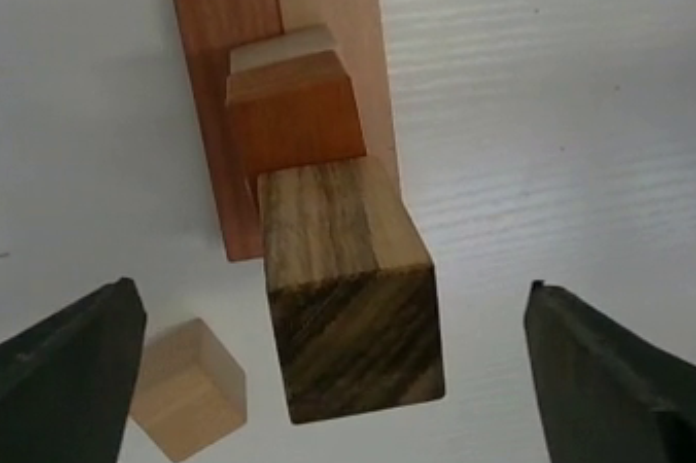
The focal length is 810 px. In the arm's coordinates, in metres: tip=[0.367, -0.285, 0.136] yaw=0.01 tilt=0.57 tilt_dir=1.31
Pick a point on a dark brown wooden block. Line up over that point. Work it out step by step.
Dark brown wooden block: pixel (351, 274)
Going straight down, the gripper lands at: (329, 299)
Error right in the picture ≈ 0.002 m
Error up in the picture ≈ 0.008 m
Picture right, in the arm's axes = (cos(yaw), sin(yaw)) = (cos(0.01), sin(0.01)) = (1.000, 0.010)
Picture up, in the arm's axes = (-sin(yaw), cos(yaw)) = (-0.010, 1.000)
Move = error right * picture right + error up * picture up = 0.002 * (1.000, 0.010) + 0.008 * (-0.010, 1.000) = (0.002, 0.008) m
Target = tip + move = (0.367, -0.285) + (0.002, 0.008) = (0.369, -0.277) m
Length of the move = sqrt(0.002^2 + 0.008^2) = 0.008 m
Lined up before the move (within 0.02 m)? 0.008 < 0.02, so yes
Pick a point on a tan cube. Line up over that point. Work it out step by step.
Tan cube: pixel (190, 398)
Going straight down, the gripper lands at: (329, 299)
Error right in the picture ≈ -0.034 m
Error up in the picture ≈ -0.081 m
Picture right, in the arm's axes = (cos(yaw), sin(yaw)) = (cos(0.01), sin(0.01)) = (1.000, 0.010)
Picture up, in the arm's axes = (-sin(yaw), cos(yaw)) = (-0.010, 1.000)
Move = error right * picture right + error up * picture up = -0.034 * (1.000, 0.010) + (-0.081) * (-0.010, 1.000) = (-0.033, -0.081) m
Target = tip + move = (0.367, -0.285) + (-0.033, -0.081) = (0.334, -0.366) m
Length of the move = sqrt((-0.033)^2 + (-0.081)^2) = 0.087 m
Lined up before the move (within 0.02 m)? 0.087 >= 0.02, so no
